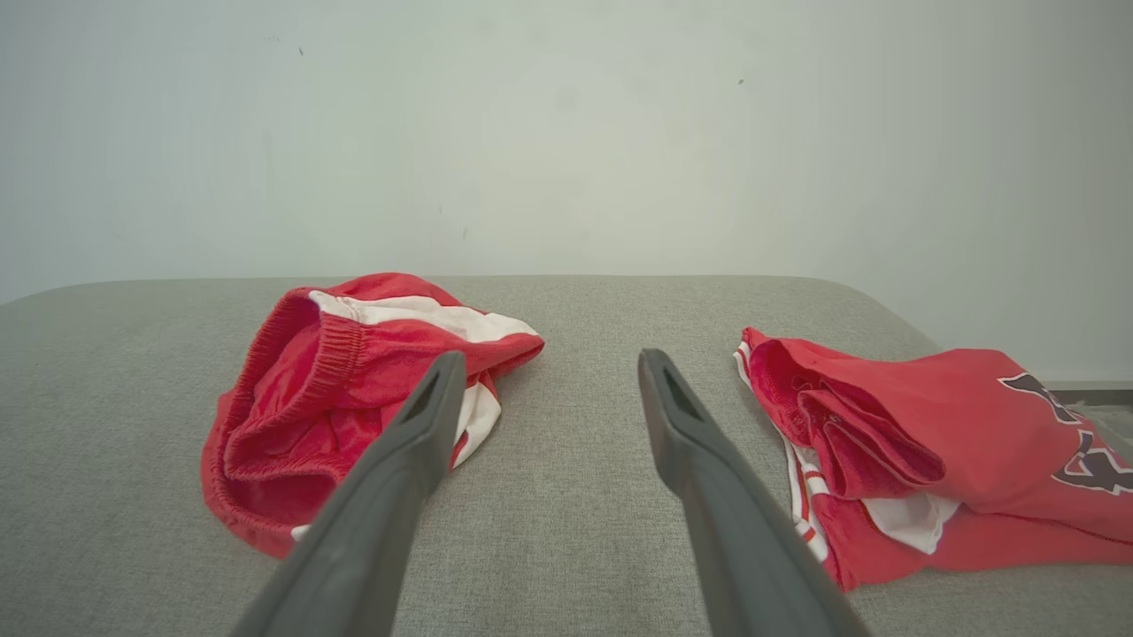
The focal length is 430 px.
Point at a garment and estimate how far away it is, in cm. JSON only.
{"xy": [351, 339], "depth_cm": 20.3}
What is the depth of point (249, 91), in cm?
56.7
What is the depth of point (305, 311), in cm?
22.1
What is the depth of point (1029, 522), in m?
0.205
